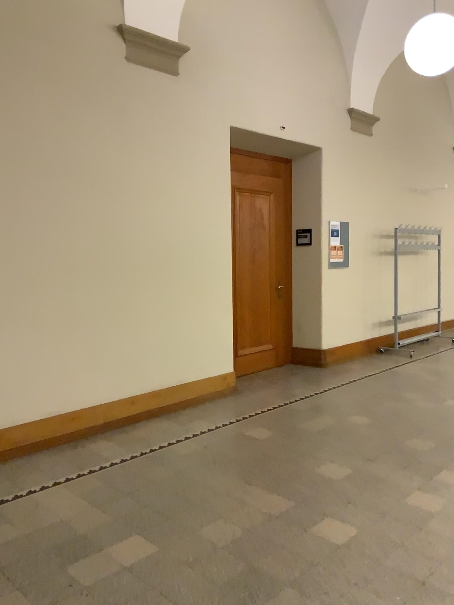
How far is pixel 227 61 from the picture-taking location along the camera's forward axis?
494 centimetres

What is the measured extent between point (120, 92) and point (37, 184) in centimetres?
111

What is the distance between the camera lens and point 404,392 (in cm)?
491

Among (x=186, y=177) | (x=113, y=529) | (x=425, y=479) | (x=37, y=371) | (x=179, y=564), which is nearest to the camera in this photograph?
(x=179, y=564)

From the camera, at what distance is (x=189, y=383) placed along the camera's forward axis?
15.7 feet

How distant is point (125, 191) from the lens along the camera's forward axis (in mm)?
4191

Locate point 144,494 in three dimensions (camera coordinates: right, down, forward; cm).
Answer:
(-47, 115, 291)

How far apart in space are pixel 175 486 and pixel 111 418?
4.33ft

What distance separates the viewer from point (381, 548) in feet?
7.63

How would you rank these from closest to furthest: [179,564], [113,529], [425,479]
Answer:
[179,564] < [113,529] < [425,479]

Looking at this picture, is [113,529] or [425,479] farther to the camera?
[425,479]

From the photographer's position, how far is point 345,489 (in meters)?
2.92

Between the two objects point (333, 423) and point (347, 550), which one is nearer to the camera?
point (347, 550)

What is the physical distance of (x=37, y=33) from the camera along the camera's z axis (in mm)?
3582

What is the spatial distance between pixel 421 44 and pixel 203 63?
193 cm

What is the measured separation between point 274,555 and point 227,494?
0.64 metres

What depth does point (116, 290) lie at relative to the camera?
417 centimetres

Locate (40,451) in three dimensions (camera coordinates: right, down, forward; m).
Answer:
(-1.33, 1.11, 3.59)

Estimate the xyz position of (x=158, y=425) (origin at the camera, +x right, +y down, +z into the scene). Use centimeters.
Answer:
(-56, 107, 412)

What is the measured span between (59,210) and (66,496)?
2.03 meters

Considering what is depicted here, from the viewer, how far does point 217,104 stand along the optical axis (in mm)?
4859

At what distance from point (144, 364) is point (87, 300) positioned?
81 centimetres

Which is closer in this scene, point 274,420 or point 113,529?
point 113,529
